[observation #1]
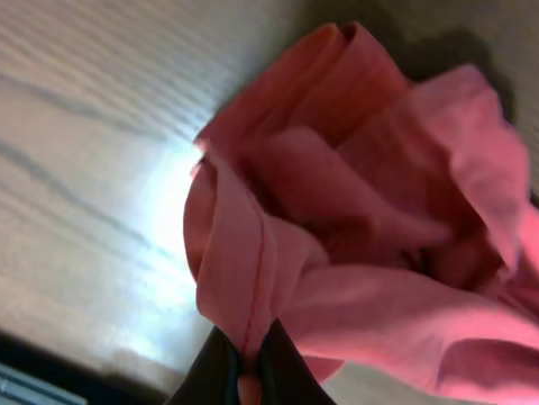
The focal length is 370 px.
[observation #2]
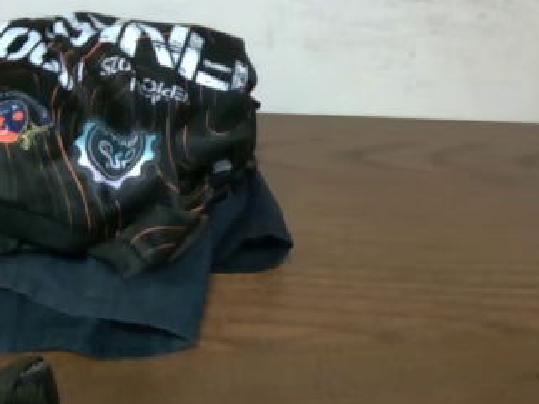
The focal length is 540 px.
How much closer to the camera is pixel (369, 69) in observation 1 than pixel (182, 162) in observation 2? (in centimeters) 16.3 cm.
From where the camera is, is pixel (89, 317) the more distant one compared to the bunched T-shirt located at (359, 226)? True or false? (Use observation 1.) True.
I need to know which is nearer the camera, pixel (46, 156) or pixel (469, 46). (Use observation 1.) Pixel (469, 46).
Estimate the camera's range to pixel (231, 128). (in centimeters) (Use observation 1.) 19.1 cm.
